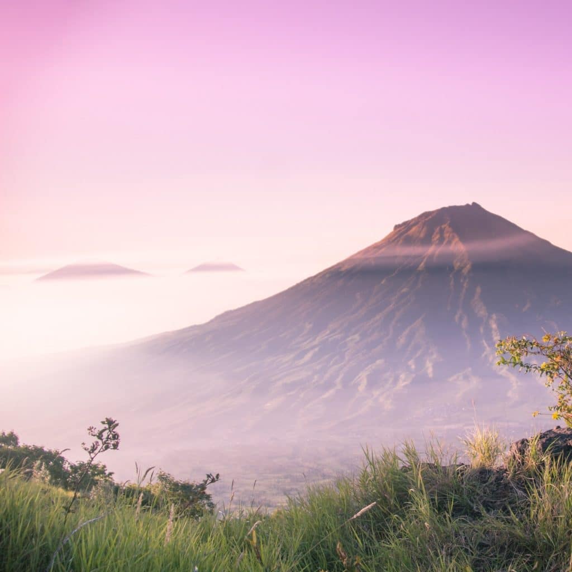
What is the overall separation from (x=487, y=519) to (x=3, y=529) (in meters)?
4.95

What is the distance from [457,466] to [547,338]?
7.57 feet

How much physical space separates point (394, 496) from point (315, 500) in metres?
0.97

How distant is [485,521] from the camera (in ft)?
21.5

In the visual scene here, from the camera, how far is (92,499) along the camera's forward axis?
6.22m

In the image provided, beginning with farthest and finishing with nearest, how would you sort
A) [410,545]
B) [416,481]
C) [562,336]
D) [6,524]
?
[562,336] → [416,481] → [410,545] → [6,524]

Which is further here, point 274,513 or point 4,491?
point 274,513

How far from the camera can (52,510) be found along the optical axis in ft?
14.9

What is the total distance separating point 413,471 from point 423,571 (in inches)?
91.1

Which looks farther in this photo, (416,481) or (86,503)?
(416,481)

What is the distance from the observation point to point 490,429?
31.1 feet

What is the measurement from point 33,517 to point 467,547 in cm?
415

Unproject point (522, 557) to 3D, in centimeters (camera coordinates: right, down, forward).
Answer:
(235, 270, 584)

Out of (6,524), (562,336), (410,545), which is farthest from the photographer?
(562,336)

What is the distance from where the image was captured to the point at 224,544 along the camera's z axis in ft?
16.7

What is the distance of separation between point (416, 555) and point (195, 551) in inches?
97.7

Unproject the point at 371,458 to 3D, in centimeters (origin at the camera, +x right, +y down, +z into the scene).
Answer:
(117, 237, 808)

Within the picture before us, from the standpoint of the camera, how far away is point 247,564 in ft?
14.5

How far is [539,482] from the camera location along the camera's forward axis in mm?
7320

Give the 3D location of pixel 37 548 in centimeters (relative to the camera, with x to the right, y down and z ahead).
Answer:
(-162, 171, 383)

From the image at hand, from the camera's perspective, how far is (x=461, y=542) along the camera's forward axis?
6086 mm

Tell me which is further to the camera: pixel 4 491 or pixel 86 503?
pixel 86 503

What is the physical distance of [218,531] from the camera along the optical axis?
625 centimetres
